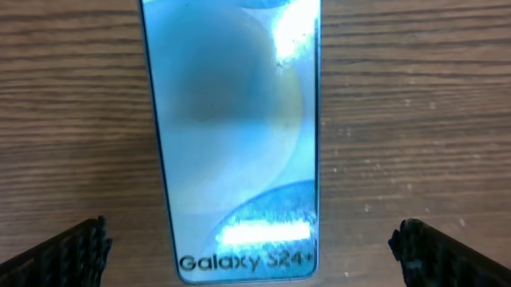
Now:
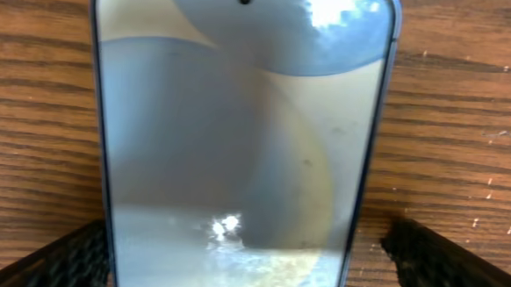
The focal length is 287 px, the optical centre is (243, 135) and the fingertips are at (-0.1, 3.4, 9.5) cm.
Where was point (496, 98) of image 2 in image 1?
[399, 11]
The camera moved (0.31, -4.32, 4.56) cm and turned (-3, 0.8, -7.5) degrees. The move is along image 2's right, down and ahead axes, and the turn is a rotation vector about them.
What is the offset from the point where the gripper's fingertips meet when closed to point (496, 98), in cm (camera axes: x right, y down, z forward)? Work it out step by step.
Same point in image 1: (399, 11)
Lens distortion: small
Without the rotation = (399, 11) rotated by (3, -0.8, 7.5) degrees = (413, 16)
Shift in x = 413 − 496 = -83 px
Pixels from centre = 413 − 243 = 170 px
Depth = (focal length × move right − pixels from centre × move ahead) / shift = (287 × 0.31 − 170 × 4.56) / (-83) = (88.97 − 775.2) / (-83) = -686.23 / (-83) = 8.3 cm
Right of the camera = (x − centre x) × depth / focal length = (496 − 243) × 8.3 / 287 = 7.3 cm
Down from the camera = (y − centre y) × depth / focal length = (98 − 135) × 8.3 / 287 = -1.1 cm
Offset = (right, down, depth) − fingertips = (7.3, -1.1, 8.3) − (-0.1, 3.4, 9.5) = (7.4, -4.5, -1.2) cm
Between the fingers? no
